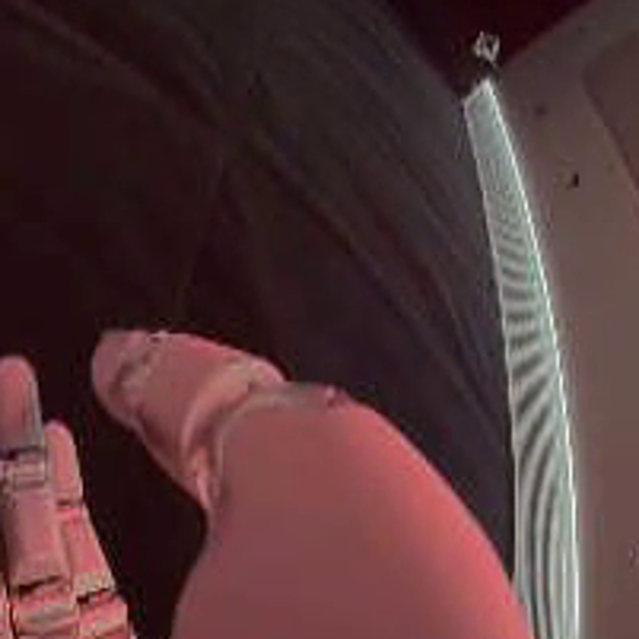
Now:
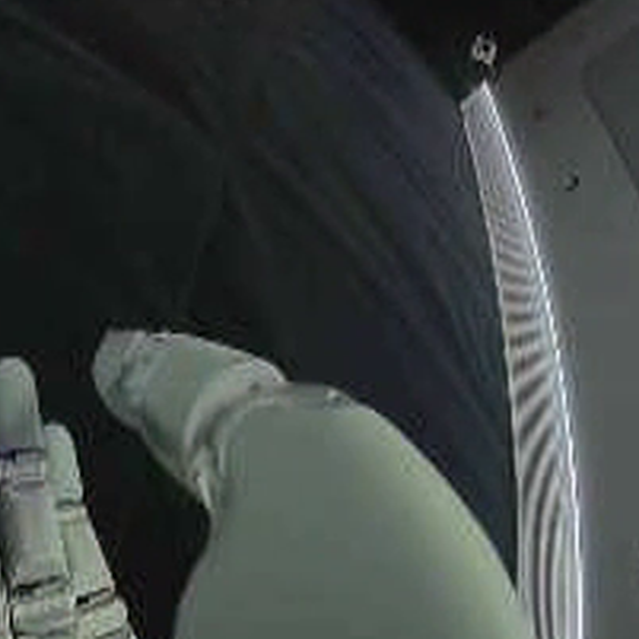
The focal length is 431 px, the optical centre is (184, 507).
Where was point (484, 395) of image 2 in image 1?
[484, 395]
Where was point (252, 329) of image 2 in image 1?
[251, 328]
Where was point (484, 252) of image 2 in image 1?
[485, 250]
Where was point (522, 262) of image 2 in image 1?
[523, 257]
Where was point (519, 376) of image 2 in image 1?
[519, 376]
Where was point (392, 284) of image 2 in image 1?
[392, 281]
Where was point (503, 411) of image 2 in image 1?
[503, 411]
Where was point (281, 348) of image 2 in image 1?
[280, 347]
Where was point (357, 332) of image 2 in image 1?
[357, 329]
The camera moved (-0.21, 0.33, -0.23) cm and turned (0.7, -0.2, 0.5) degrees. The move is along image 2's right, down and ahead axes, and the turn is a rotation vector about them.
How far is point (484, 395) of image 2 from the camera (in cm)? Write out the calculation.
Same point in image 1: (484, 395)
Lens distortion: too large to triangulate
Depth ~ 116.3 cm
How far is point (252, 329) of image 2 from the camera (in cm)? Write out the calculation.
Same point in image 1: (251, 328)
Lens distortion: too large to triangulate
Depth ~ 82.7 cm
